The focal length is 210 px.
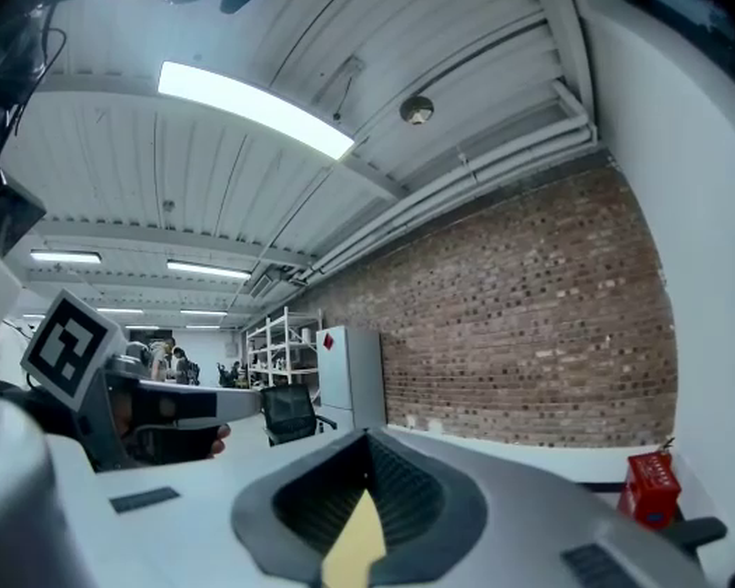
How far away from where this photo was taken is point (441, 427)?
5.464ft

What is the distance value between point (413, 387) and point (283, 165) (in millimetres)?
2393

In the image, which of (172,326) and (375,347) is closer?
(375,347)

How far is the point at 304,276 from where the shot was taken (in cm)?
312.0

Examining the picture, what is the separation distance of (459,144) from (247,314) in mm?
5193

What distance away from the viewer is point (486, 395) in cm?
145.3

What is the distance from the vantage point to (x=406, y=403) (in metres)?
1.99

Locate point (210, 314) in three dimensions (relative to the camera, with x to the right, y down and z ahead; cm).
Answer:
(-378.8, 39.8, 444.2)

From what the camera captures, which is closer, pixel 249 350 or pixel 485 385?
pixel 485 385

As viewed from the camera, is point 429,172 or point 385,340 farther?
point 385,340

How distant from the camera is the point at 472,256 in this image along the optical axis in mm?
1738

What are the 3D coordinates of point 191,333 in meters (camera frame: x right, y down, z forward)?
(-4.566, 0.902, 4.494)

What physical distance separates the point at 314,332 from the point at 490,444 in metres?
2.73

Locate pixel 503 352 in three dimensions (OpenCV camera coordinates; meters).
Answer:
(1.057, 0.427, 1.435)

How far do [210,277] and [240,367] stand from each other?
257.6cm

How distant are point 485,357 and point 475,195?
1423 millimetres

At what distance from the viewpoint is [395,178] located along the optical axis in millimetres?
1991

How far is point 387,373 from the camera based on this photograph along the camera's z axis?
2239 millimetres

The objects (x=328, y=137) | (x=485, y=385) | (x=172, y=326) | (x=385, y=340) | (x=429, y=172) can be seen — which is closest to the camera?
(x=328, y=137)

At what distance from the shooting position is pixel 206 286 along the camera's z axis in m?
3.65

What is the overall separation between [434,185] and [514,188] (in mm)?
694

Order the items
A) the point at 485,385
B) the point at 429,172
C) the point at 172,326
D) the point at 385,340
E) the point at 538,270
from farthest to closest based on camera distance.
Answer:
the point at 172,326 → the point at 385,340 → the point at 429,172 → the point at 485,385 → the point at 538,270

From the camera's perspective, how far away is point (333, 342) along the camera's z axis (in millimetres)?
2043
